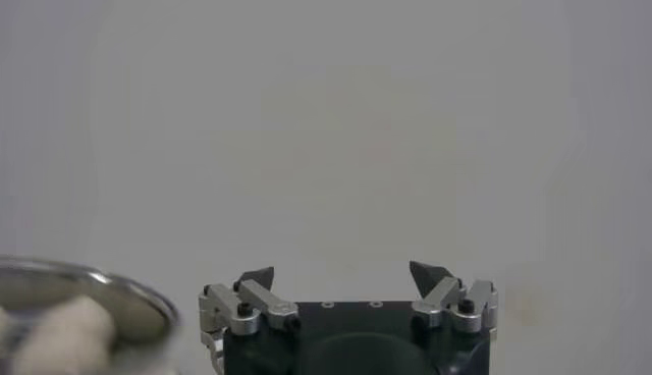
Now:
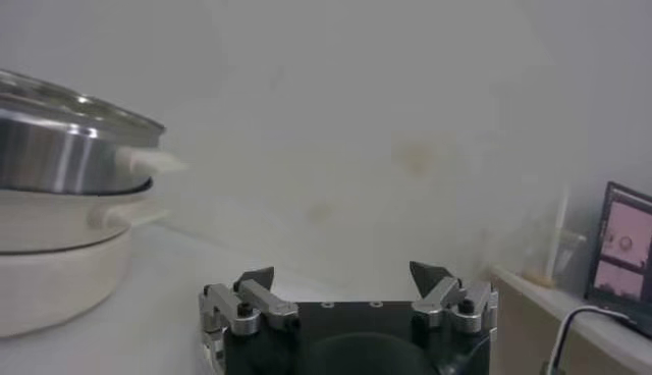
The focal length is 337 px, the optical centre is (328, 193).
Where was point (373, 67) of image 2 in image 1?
[447, 196]
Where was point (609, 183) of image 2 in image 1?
out of view
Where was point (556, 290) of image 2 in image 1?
out of view
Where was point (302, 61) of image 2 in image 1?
[360, 199]
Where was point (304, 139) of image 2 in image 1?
[370, 290]
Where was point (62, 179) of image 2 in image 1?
out of view
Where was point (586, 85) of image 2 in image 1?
out of view
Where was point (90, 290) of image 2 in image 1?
out of view
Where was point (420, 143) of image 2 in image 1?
[528, 286]
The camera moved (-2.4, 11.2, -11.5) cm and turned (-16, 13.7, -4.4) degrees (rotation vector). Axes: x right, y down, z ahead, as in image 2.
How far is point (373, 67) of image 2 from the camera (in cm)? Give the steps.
Match in image 1: (447, 196)
Lens distortion: small
Without the rotation = (447, 196) rotated by (16, -13.7, 4.4) degrees = (367, 108)
Disparity in y = 108 - 67 = 41 px
Pixels from centre = 108 - 193 = -85 px
Depth = (focal length * move down - pixels from centre * move ahead) / disparity = (337 * 11.2 - (-85) * (-11.5)) / 41 = (3774.4 - 977.5) / 41 = 2796.9 / 41 = 68.2 cm
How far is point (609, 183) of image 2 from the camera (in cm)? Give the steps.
Match in image 1: out of view, so can't triangulate
Estimated depth ≈ 70.2 cm
